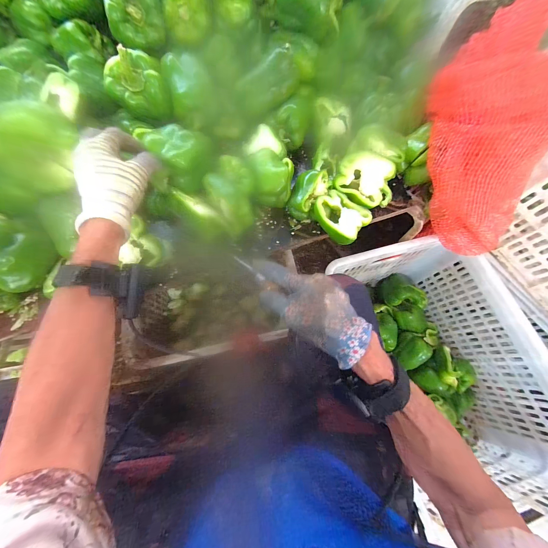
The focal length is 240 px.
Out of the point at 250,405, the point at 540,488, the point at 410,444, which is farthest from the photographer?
the point at 540,488

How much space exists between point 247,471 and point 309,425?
0.111 meters

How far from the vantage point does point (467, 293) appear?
58.0 centimetres

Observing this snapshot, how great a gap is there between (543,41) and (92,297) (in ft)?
4.015

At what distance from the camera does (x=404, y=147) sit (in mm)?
417

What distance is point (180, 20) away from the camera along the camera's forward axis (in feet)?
1.453

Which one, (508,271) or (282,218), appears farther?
(508,271)

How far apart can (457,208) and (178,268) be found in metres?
0.648

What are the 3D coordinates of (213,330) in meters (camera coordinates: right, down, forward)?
(-0.167, 0.156, 0.650)

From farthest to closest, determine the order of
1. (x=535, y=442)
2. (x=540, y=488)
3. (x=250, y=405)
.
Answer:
1. (x=535, y=442)
2. (x=540, y=488)
3. (x=250, y=405)

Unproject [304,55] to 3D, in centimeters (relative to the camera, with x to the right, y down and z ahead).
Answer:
(6.2, -44.3, 48.0)

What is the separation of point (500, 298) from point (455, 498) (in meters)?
0.413

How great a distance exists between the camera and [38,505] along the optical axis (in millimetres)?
144

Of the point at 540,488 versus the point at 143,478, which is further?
the point at 540,488

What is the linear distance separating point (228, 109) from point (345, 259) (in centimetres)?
41.6

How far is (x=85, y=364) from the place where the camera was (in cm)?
21.7

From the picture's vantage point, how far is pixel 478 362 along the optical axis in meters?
0.595

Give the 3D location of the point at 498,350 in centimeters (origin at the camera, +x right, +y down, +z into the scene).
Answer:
(50.9, 17.4, 53.7)

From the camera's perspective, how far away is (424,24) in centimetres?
52.6

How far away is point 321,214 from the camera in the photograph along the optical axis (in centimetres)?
38.9

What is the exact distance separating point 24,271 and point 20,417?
0.251 meters

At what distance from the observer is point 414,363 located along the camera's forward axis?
625 mm

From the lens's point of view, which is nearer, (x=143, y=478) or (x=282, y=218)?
(x=143, y=478)
